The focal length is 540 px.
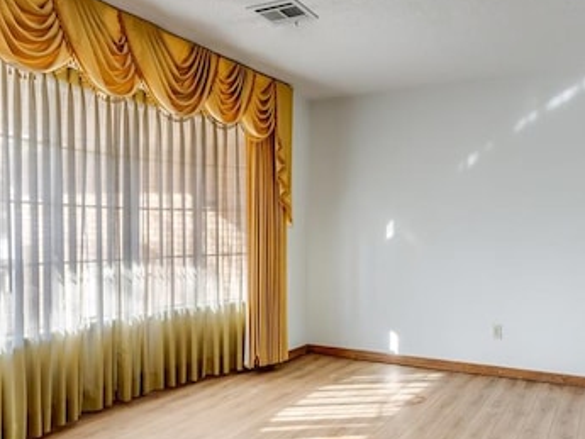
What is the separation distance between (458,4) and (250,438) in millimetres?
2682

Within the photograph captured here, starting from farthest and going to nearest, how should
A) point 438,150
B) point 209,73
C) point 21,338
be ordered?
1. point 438,150
2. point 209,73
3. point 21,338

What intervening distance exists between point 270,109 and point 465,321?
2399 mm

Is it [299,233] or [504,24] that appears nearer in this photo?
[504,24]

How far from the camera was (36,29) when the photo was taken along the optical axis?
2.77 metres

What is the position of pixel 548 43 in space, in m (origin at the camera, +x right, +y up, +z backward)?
(1.70, 1.16, -3.56)

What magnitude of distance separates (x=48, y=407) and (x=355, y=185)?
123 inches

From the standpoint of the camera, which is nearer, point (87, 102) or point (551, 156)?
point (87, 102)

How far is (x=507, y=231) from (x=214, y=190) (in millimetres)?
2373

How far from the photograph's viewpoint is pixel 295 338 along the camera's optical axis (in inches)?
198

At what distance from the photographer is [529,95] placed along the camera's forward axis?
425 centimetres

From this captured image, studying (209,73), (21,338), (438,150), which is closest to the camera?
(21,338)

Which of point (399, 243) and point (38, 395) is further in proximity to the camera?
point (399, 243)

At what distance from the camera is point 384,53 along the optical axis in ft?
12.6

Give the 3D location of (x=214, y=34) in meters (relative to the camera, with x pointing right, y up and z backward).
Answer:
(-0.49, 1.18, -3.56)

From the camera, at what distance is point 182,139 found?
3.97 meters

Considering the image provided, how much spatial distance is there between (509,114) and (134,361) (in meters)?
3.39

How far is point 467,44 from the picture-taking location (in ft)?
12.0

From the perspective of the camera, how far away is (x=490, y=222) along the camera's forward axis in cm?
438

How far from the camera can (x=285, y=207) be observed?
484cm

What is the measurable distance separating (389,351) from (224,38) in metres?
2.95

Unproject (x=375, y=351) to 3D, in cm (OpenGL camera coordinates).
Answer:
(76, -121, -485)

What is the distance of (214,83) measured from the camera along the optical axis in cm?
391
